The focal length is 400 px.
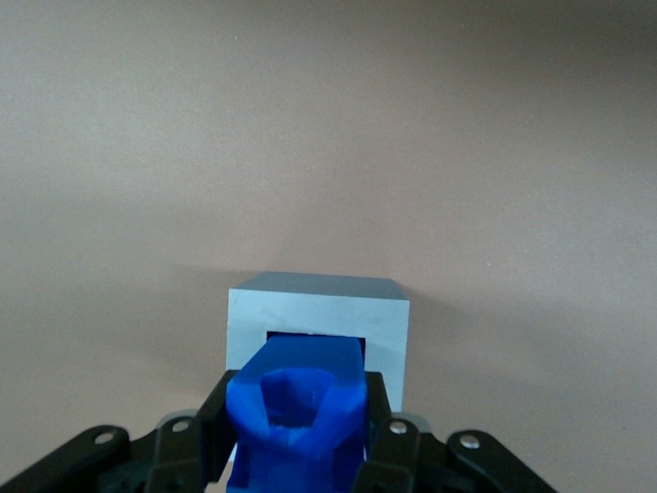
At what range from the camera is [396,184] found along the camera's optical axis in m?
0.269

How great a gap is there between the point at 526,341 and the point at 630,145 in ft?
0.493

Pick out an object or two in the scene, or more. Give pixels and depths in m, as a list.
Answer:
- table (329, 134): 0.269 m

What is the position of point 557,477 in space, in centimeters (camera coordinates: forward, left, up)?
(27.6, -15.9, -16.2)

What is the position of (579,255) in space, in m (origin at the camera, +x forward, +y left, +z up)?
(0.269, -0.169, -0.006)

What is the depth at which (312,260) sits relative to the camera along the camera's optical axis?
0.273m

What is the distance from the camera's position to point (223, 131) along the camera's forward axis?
0.885 feet

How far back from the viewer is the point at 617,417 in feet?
0.898

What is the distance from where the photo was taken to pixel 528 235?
0.882ft

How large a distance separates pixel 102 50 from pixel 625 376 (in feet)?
1.397

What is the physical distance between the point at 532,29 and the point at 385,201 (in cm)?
15.1

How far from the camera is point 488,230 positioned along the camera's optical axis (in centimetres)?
26.9

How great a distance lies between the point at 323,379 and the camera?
14.3 cm

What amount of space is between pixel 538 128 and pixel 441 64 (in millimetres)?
79

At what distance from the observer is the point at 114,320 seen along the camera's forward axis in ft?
0.912
